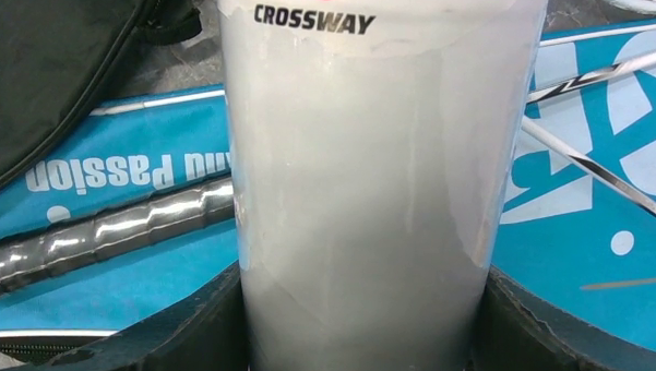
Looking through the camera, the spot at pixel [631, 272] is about 276mm away.
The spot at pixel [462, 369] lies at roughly 117mm from the camera.
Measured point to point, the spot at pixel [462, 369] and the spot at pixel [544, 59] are 211mm apart.
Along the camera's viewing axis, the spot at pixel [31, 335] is 240mm out.
